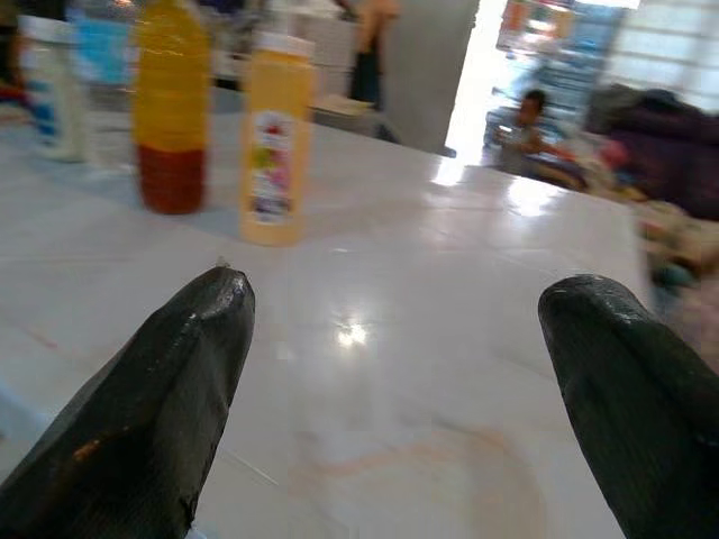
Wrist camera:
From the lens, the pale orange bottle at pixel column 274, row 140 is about 0.347 m away.
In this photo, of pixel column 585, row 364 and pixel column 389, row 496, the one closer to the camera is pixel column 585, row 364.
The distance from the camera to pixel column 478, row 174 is 0.780 m.
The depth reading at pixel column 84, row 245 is 0.343 m.
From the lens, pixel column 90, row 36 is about 0.416 m away.
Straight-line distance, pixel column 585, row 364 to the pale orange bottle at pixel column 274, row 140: 0.306 m.
